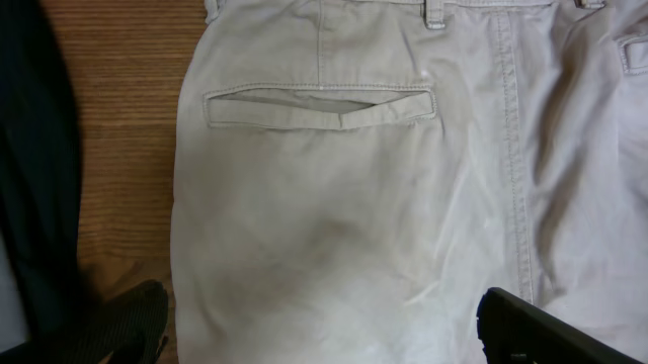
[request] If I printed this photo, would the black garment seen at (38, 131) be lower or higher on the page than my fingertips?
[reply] Higher.
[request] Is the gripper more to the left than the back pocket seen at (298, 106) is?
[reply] No.
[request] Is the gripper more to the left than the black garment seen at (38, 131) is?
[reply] No.
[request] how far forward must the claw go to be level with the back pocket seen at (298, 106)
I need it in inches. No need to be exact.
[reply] 6
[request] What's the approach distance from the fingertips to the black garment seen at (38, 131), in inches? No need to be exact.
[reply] 4
